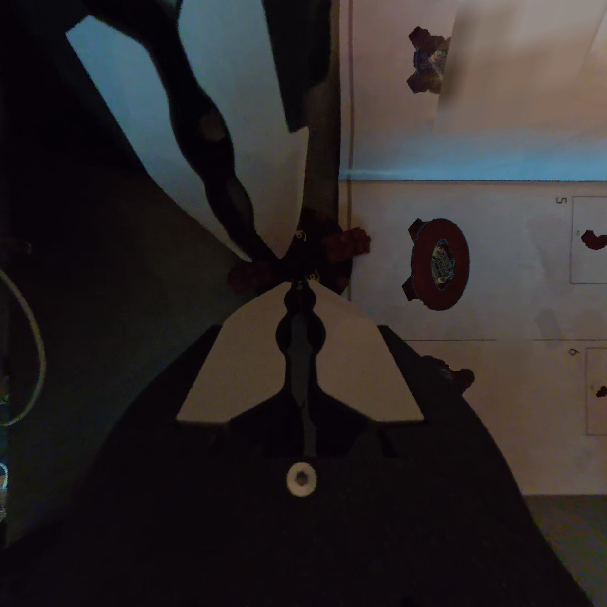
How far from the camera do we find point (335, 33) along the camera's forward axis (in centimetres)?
16.2

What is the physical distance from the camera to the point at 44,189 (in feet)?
0.521

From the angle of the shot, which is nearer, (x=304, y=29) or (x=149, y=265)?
(x=304, y=29)

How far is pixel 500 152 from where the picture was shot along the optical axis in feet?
0.509

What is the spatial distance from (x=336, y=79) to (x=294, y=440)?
22.9 cm

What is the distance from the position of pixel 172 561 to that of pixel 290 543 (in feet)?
0.060

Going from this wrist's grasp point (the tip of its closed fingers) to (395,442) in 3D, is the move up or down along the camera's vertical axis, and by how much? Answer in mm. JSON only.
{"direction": "down", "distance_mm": 43}

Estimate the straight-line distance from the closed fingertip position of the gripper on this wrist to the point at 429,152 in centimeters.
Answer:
11.5

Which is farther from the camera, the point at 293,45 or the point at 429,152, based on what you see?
the point at 429,152

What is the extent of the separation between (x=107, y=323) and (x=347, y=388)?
16.1 cm

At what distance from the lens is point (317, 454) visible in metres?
0.159

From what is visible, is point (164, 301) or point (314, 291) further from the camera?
point (164, 301)

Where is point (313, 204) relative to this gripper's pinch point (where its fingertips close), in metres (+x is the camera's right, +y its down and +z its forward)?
(0.008, -0.052, 0.018)

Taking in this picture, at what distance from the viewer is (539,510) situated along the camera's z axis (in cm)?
15.9

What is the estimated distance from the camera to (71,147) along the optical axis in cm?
15.7

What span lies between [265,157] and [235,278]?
0.078m

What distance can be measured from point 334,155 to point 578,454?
9.55 inches

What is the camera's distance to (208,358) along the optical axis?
81mm

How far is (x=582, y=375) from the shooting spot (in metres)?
0.160

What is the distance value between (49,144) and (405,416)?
0.240 meters

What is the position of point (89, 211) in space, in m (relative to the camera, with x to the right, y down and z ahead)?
(-0.134, -0.058, 0.159)

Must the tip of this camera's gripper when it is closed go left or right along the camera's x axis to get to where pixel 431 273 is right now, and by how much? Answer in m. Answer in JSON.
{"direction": "right", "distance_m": 0.082}

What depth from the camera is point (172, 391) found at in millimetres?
70

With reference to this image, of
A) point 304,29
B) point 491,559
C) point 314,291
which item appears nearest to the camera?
point 491,559

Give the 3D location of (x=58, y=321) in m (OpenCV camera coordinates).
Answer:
(-0.152, 0.011, 0.158)

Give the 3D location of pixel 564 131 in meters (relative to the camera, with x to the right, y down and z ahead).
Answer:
(0.155, -0.102, 0.152)

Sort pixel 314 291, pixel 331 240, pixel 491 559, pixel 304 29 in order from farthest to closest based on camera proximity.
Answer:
pixel 331 240 > pixel 314 291 > pixel 304 29 > pixel 491 559
